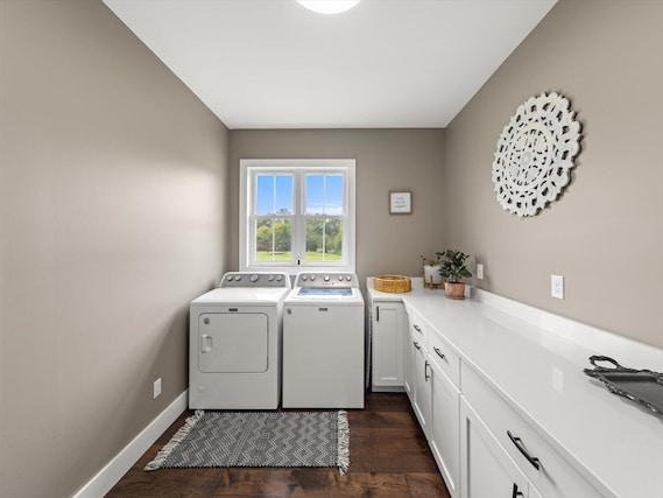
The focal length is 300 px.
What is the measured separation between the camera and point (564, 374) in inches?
42.4

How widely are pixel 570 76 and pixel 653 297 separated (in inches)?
41.0

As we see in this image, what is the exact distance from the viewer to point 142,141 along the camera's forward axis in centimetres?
185

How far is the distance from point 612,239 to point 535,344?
544 millimetres

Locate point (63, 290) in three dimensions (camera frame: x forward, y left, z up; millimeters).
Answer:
(1334, 1178, -184)

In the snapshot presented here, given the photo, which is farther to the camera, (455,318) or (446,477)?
(455,318)

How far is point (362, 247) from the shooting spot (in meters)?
3.16

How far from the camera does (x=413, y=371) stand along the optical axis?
226 centimetres

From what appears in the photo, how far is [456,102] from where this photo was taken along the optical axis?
2556 millimetres

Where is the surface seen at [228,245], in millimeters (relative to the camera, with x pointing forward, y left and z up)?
(3197, 1082, 39)

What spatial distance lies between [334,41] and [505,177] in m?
1.34

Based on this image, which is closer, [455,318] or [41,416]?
[41,416]

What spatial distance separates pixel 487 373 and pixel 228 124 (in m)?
3.06

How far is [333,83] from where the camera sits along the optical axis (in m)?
2.26

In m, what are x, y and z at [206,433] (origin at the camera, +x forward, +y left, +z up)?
(2.07, 0.85, -1.26)

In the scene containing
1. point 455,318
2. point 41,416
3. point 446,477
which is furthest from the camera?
point 455,318

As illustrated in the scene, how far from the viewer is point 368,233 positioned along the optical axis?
3.17 metres

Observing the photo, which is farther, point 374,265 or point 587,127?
point 374,265

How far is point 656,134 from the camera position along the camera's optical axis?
1.04 meters

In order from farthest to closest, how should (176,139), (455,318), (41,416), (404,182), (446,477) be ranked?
(404,182) → (176,139) → (455,318) → (446,477) → (41,416)

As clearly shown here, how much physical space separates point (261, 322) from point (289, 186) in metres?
1.59

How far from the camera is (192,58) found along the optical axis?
1994mm

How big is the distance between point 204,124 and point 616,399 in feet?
9.99
